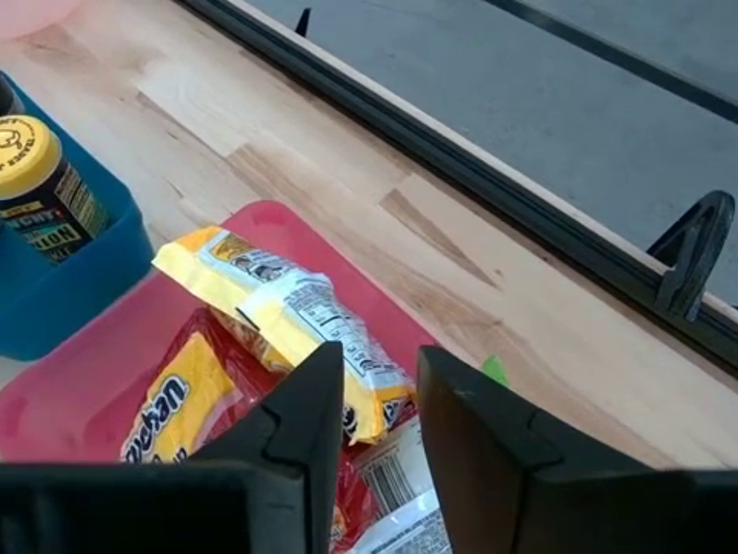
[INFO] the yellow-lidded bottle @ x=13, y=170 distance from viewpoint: 0.24 metres
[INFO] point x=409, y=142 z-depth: 0.38 metres
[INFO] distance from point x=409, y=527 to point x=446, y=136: 0.28 metres
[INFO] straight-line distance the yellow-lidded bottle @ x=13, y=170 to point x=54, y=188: 0.02 metres
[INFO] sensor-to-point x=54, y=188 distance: 0.26 metres
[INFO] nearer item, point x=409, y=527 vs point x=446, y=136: Point x=409, y=527
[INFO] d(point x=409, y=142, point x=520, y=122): 1.34 metres
